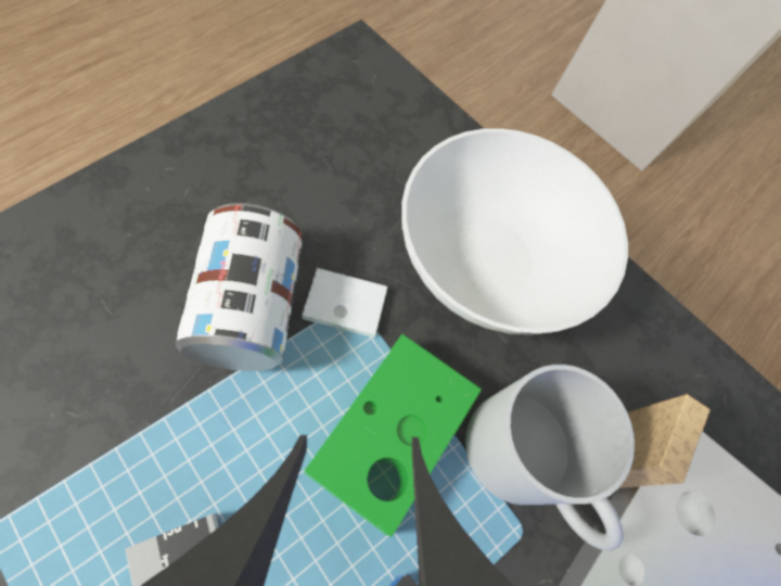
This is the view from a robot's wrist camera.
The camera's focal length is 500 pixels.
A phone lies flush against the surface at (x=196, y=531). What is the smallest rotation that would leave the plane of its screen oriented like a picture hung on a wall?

90°

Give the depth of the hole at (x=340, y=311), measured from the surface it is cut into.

0.5 centimeters

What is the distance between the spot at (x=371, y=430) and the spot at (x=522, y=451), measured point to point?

12.7 centimeters

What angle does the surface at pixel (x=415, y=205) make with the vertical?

28°

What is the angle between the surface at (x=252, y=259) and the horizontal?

14°

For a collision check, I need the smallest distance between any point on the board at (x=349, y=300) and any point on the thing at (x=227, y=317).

1.6 centimeters

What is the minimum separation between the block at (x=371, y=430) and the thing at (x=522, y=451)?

1.0 centimeters

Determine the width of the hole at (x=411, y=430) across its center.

2.2 centimeters

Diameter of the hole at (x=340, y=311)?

1.2 centimeters

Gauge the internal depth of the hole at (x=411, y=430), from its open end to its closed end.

0.4 centimeters

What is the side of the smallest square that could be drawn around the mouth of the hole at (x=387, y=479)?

2.9 centimeters

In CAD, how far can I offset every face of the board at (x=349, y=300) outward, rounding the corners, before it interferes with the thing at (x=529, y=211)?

3.3 centimeters

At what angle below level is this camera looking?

65°

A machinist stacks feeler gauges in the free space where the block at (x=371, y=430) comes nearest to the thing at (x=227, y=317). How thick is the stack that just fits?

6.0 centimeters

